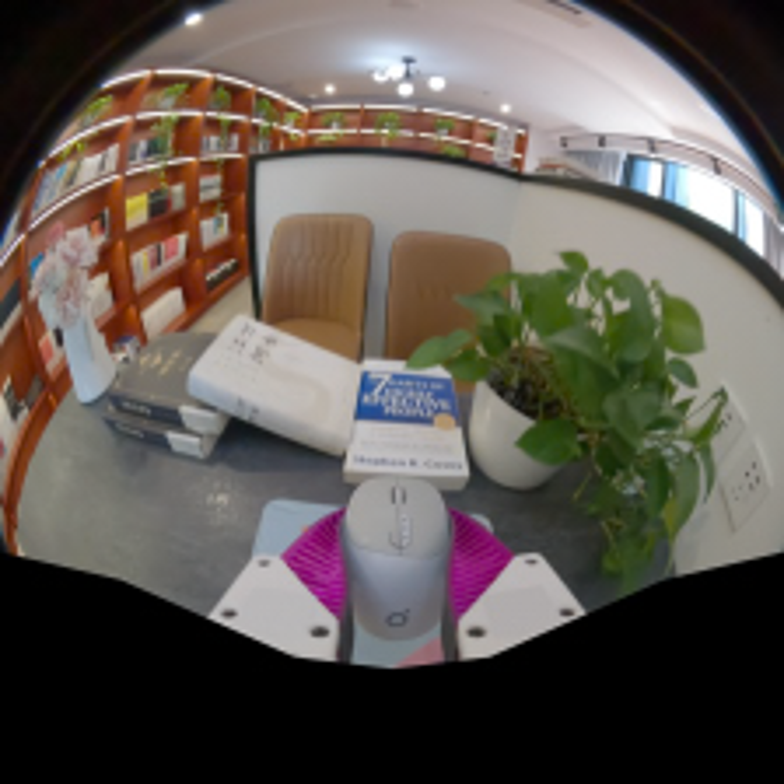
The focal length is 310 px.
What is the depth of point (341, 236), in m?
1.036
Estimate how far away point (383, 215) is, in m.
1.084
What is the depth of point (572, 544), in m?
0.289
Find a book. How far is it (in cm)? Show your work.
Location: (407, 421)
Edge pixels: (355, 420), (459, 428)
Span in the image = √((459 − 355)² + (428 − 420)²) = 104 px
Real span ≈ 13.3 cm
Distance = focal length × real span / span in the image = 310 × 13.3 / 104 = 39.6 cm
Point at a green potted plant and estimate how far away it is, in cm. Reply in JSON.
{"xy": [593, 369], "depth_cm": 14.2}
